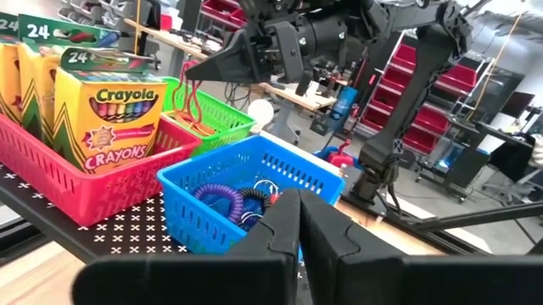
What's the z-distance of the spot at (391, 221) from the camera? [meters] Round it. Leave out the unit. 0.64
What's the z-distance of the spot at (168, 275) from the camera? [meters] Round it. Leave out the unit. 0.03
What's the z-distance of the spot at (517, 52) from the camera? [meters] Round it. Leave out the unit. 3.68
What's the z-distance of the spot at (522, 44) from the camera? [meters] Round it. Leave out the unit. 3.66
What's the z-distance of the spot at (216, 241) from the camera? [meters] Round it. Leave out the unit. 0.18
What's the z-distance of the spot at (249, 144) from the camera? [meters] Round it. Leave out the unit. 0.30
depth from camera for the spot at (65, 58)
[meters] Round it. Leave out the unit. 0.18
